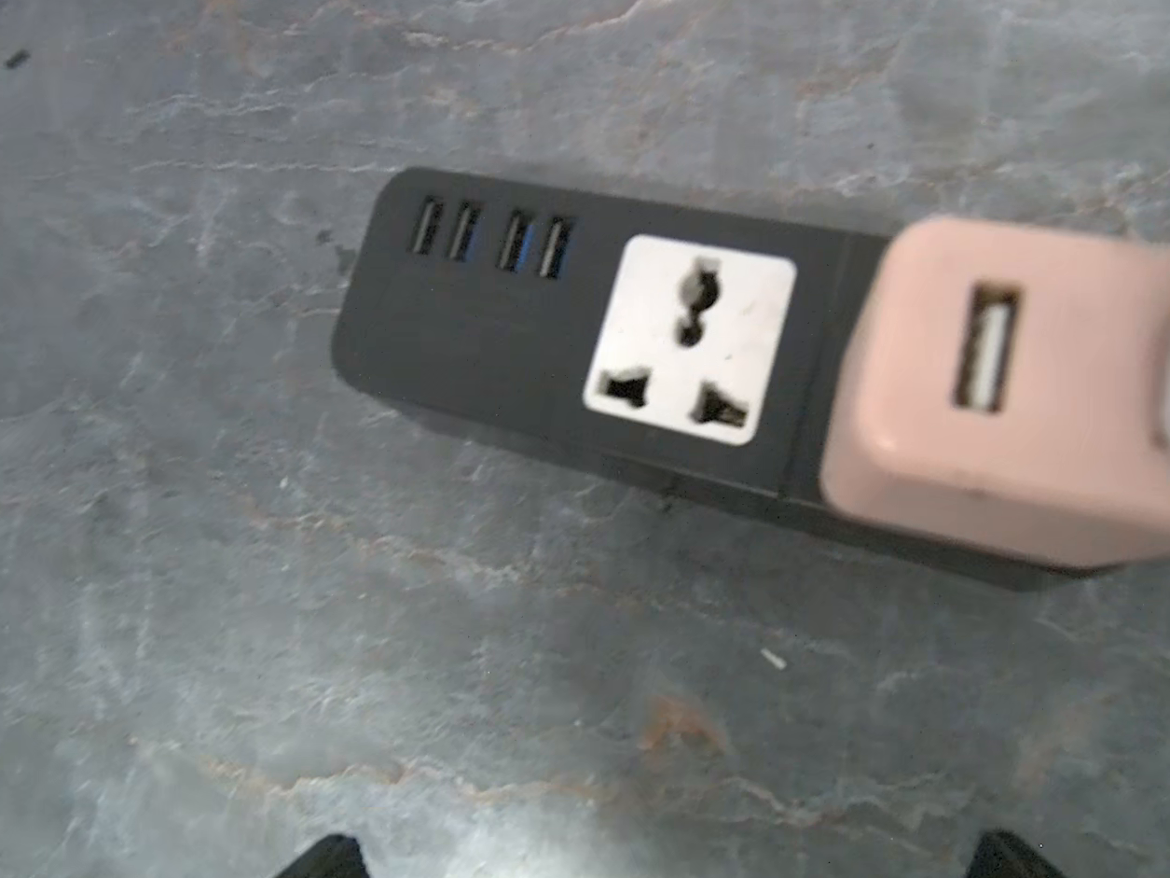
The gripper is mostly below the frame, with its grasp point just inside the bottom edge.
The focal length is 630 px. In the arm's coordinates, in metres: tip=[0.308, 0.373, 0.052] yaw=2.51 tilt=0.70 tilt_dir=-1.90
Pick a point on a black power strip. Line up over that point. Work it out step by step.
Black power strip: at (480, 288)
Where the gripper would land: (721, 800)
Offset right in the image ≈ -0.044 m
Offset up in the image ≈ 0.097 m
Image right, in the arm's axes = (cos(yaw), sin(yaw)) = (cos(2.51), sin(2.51)) = (-0.807, 0.590)
Image up, in the arm's axes = (-sin(yaw), cos(yaw)) = (-0.590, -0.807)
Move = offset right × image right + offset up × image up = -0.044 × (-0.807, 0.590) + 0.097 × (-0.590, -0.807) = (-0.022, -0.104) m
New position = tip + move = (0.308, 0.373) + (-0.022, -0.104) = (0.286, 0.269) m
Distance to move = √((-0.022)² + (-0.104)²) = 0.106 m
Lined up already (within 0.02 m)? 0.106 ≥ 0.02, so no
